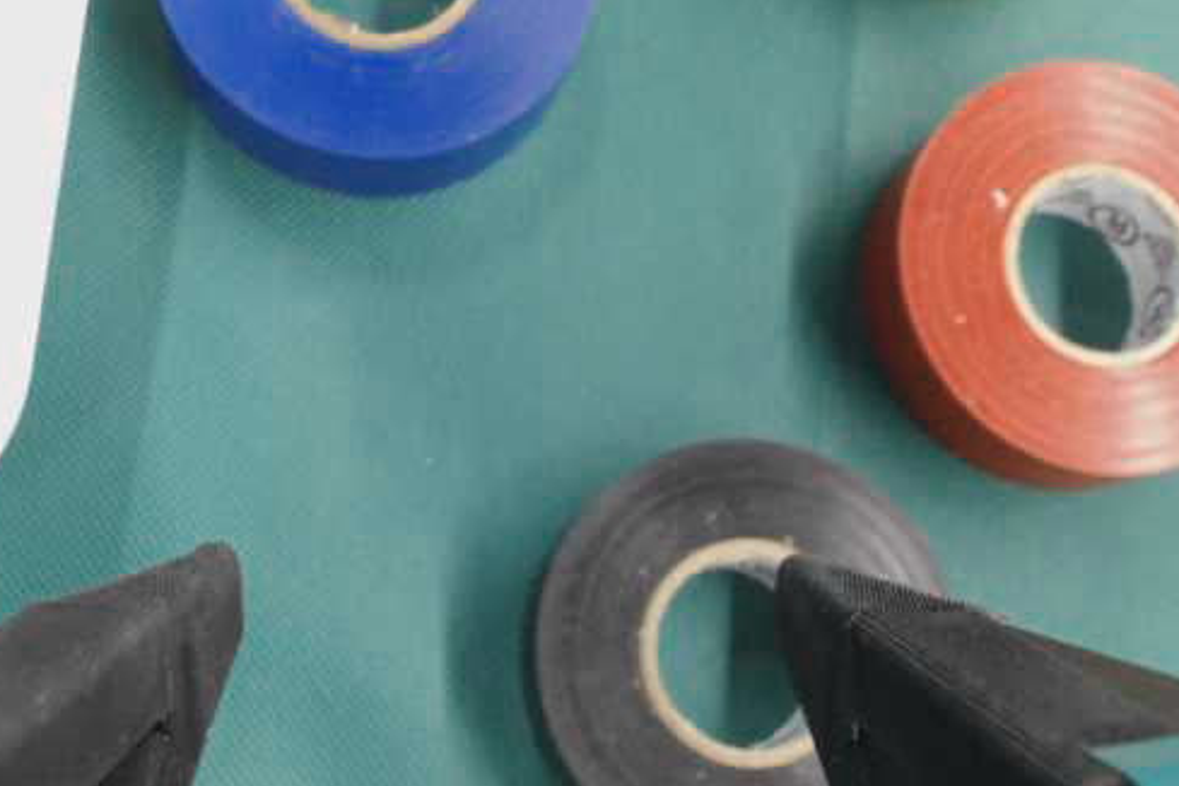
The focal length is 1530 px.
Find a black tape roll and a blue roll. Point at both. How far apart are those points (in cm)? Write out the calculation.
Black tape roll: at (741, 505), depth: about 24.9 cm
Blue roll: at (355, 112), depth: about 25.1 cm
Gap in the image plane: about 9.0 cm
Depth gap = 25.1 - 24.9 = 0.2 cm
Straight-line distance = sqrt(gap in the image plane^2 + depth gap^2) = sqrt(9.0^2 + 0.2^2) = 9.0 cm
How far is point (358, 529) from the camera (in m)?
0.26
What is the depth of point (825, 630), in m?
0.15
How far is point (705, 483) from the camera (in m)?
0.25
